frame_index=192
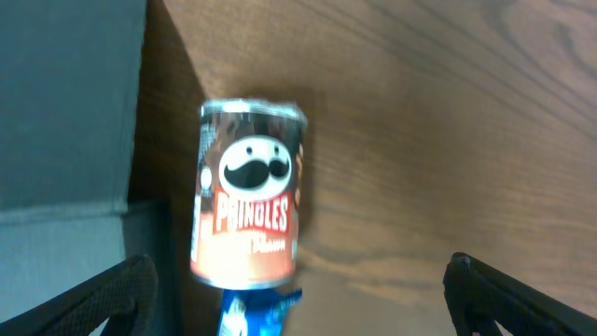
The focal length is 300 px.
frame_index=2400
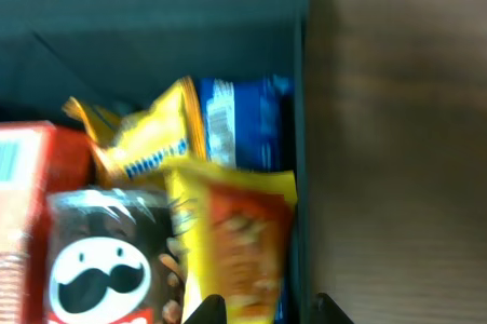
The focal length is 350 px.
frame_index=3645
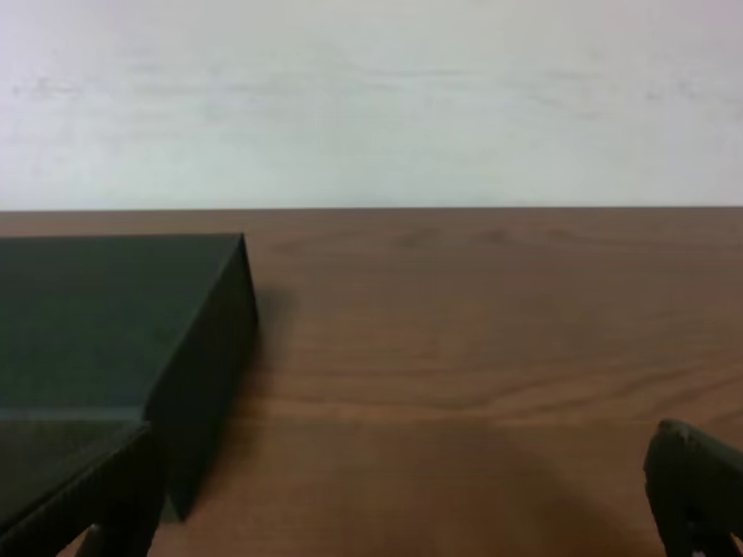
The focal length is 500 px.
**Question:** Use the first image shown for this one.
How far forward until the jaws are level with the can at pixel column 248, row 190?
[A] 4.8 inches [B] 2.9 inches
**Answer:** B

